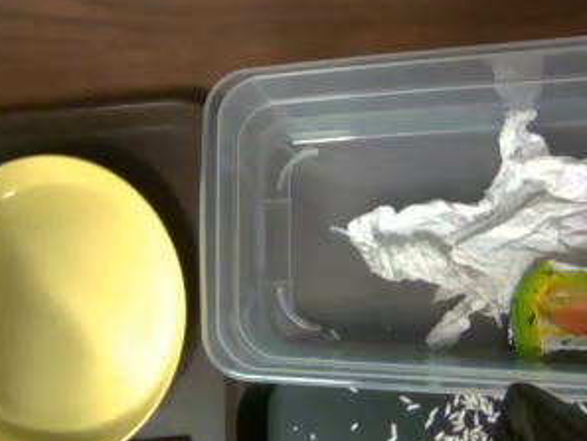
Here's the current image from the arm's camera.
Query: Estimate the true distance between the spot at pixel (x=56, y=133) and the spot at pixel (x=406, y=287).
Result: 232 mm.
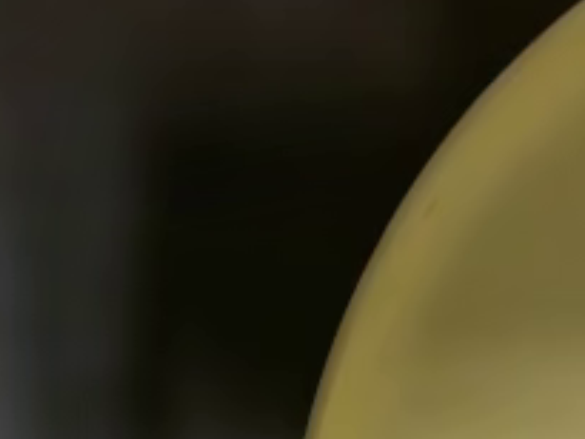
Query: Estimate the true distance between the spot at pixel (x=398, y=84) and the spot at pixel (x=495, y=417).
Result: 48 mm.
